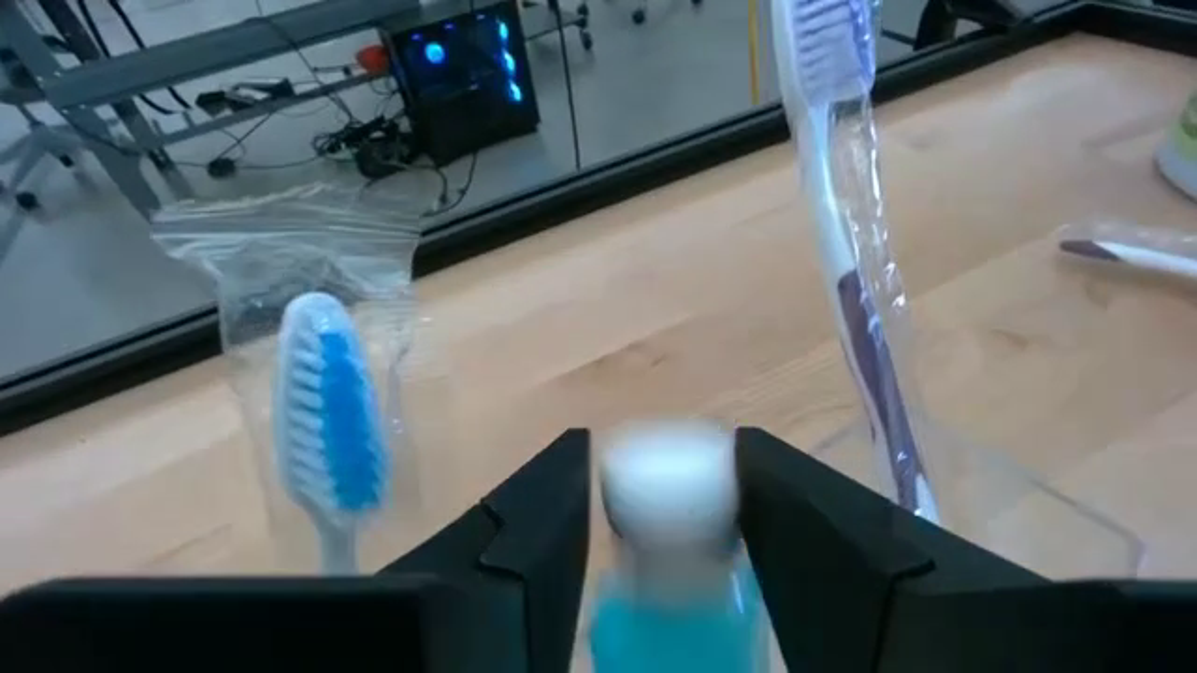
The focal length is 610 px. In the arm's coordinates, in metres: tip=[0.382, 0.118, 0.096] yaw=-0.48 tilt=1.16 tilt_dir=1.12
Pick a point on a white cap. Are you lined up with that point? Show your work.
White cap: pixel (666, 475)
Spot straight below the gripper: (662, 658)
Offset right in the picture ≈ 0.000 m
Offset up in the picture ≈ -0.013 m (measured in the arm's xy plane; from this camera angle, the point appears above the landing spot)
Picture right, in the arm's axes = (cos(yaw), sin(yaw)) = (cos(-0.48), sin(-0.48)) = (0.887, -0.462)
Picture up, in the arm's axes = (-sin(yaw), cos(yaw)) = (0.462, 0.887)
Move = offset right × picture right + offset up × picture up = 0.000 × (0.887, -0.462) + (-0.013) × (0.462, 0.887) = (-0.006, -0.012) m
Target = tip + move = (0.382, 0.118) + (-0.006, -0.012) = (0.376, 0.106) m
Distance to move = √((-0.006)² + (-0.012)²) = 0.013 m
Lined up (within 0.02 m)? 0.013 < 0.02, so yes
